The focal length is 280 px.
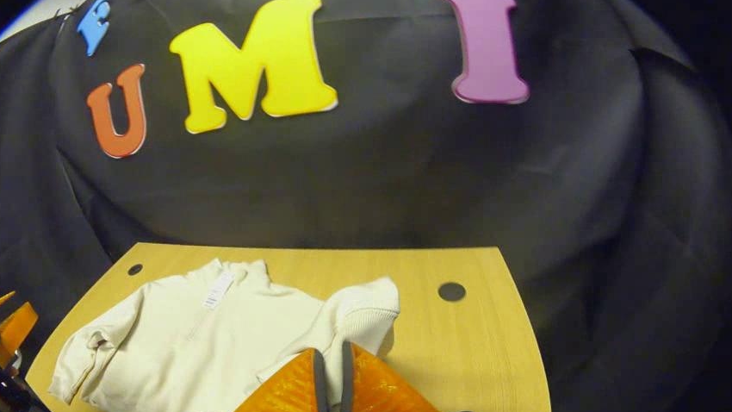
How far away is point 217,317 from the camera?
425mm

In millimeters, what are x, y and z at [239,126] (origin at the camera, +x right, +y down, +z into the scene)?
(-260, -199, 520)

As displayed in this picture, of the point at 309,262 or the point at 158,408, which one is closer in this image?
the point at 158,408

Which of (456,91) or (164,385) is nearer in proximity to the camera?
(164,385)

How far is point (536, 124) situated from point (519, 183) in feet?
0.501

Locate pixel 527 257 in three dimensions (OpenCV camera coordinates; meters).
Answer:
(0.428, 0.138, 0.622)

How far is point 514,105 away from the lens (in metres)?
0.459

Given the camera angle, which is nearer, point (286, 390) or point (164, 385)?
point (286, 390)

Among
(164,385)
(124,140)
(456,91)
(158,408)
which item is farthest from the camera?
(124,140)

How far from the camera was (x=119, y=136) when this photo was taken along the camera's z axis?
0.530 m

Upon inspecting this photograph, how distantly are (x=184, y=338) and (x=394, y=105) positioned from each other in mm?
630

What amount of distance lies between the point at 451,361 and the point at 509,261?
388 millimetres

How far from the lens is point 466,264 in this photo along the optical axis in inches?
22.54

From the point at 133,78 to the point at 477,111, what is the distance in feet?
2.724

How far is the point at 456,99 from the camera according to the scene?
0.470m

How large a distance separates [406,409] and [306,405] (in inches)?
1.42

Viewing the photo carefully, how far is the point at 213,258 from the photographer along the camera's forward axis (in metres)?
0.640

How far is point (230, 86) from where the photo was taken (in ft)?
1.559

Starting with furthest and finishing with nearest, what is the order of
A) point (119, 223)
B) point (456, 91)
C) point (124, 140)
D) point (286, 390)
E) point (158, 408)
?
point (119, 223), point (124, 140), point (456, 91), point (158, 408), point (286, 390)

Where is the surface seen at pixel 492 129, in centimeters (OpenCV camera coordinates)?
(25.5, -17.6, 49.3)

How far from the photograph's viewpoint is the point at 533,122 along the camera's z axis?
0.471 meters

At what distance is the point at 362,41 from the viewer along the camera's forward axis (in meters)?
0.431

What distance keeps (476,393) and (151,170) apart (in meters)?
0.908
